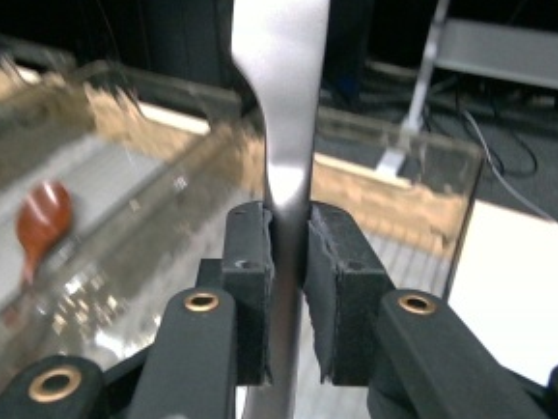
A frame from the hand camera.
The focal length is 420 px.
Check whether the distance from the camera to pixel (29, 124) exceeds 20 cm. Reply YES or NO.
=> YES
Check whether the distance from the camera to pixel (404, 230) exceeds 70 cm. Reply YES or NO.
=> NO
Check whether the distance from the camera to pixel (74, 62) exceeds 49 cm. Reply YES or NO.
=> NO
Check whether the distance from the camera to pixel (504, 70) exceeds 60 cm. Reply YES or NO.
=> YES
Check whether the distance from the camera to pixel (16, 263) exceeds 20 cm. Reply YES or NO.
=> YES
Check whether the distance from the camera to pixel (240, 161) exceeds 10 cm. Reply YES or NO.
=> YES
